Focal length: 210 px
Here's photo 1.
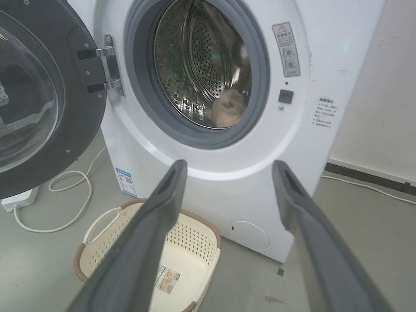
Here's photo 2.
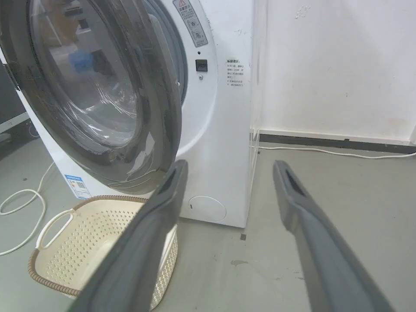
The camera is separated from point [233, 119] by 42.9 cm.
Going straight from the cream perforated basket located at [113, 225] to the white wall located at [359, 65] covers 103.4 cm.
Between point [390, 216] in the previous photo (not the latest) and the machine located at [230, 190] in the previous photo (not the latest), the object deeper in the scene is point [390, 216] in the previous photo (not the latest).
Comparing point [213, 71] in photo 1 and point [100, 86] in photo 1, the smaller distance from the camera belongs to point [100, 86] in photo 1.
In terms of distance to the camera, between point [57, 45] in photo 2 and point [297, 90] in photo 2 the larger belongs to point [297, 90] in photo 2.
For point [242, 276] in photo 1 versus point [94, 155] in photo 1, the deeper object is point [94, 155] in photo 1.
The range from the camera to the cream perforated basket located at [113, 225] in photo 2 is 65.5 cm.
